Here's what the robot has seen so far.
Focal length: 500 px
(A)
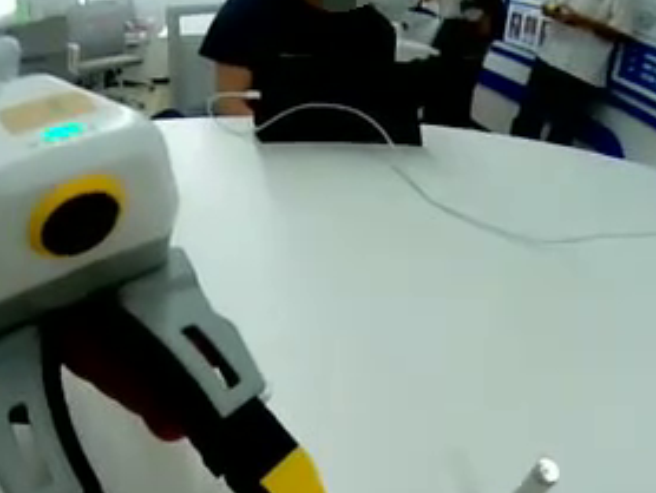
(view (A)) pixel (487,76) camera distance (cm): 382.8
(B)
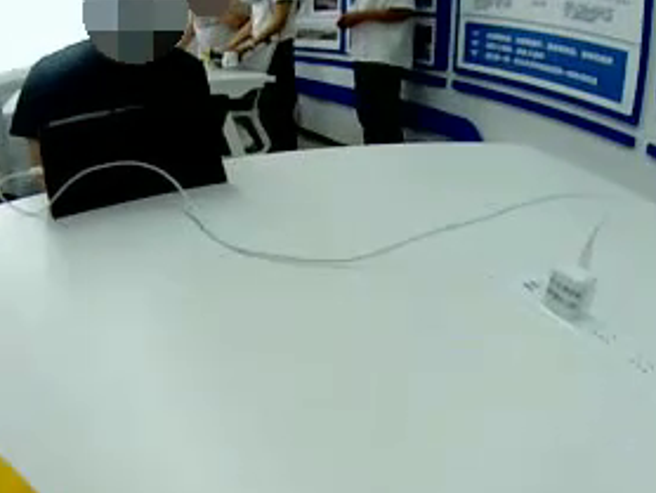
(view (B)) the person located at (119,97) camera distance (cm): 81.8
